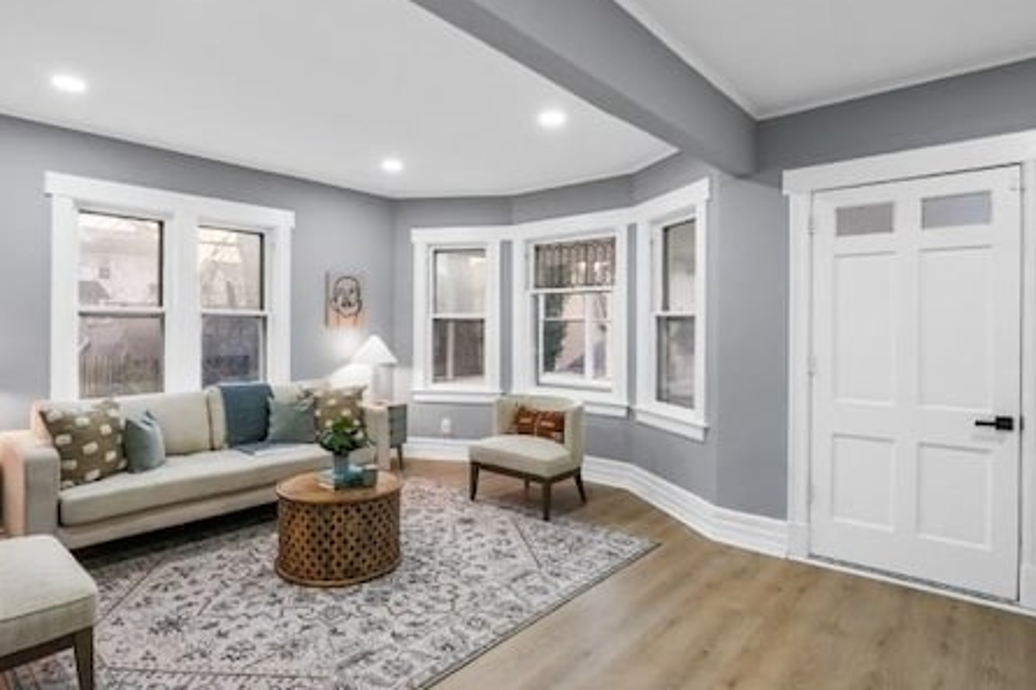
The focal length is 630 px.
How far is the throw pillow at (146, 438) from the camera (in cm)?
371.9
